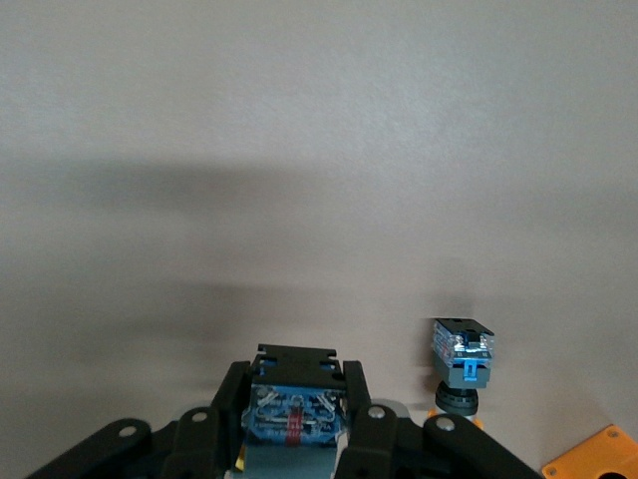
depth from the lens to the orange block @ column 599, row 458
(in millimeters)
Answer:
296 mm, roughly.
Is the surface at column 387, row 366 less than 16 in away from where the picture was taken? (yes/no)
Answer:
yes
